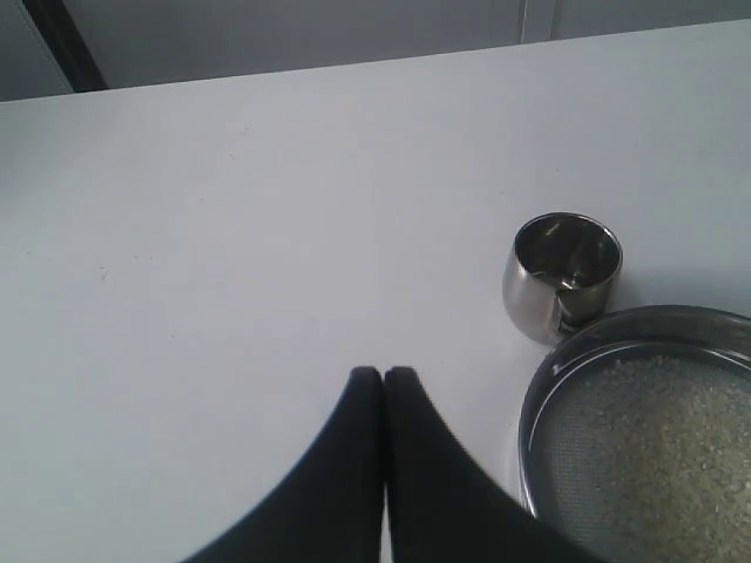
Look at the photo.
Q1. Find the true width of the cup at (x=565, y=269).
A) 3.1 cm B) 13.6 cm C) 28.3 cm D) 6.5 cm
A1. D) 6.5 cm

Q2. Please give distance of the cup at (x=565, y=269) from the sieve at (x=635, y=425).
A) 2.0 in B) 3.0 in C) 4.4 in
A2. C) 4.4 in

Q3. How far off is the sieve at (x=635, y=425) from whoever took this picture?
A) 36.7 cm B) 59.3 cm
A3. A) 36.7 cm

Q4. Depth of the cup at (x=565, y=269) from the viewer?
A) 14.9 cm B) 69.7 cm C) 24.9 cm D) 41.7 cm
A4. D) 41.7 cm

